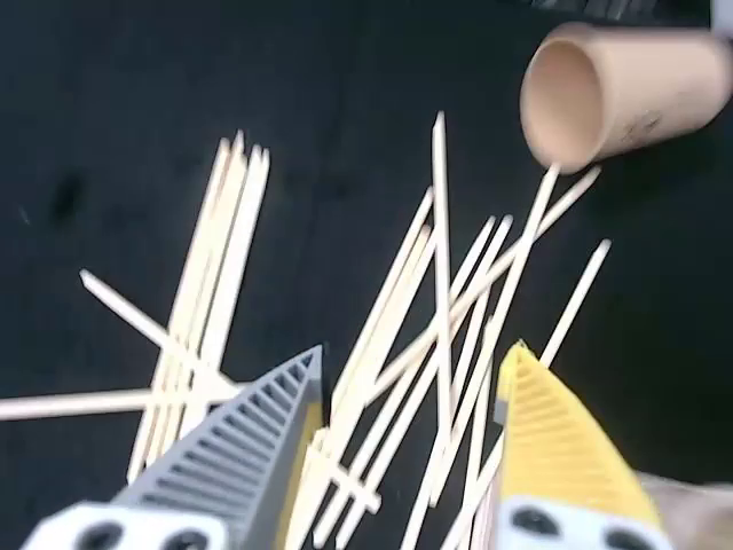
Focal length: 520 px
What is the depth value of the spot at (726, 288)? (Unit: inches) It's about 11.7 inches away.
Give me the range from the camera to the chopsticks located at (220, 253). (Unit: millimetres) The depth is 325 millimetres.
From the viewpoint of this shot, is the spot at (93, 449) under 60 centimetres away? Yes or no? yes
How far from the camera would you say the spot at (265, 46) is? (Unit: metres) 0.372 metres.
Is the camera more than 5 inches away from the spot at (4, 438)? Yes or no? yes
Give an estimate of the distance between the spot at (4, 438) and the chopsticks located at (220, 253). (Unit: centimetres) I'd say 16.0 centimetres.
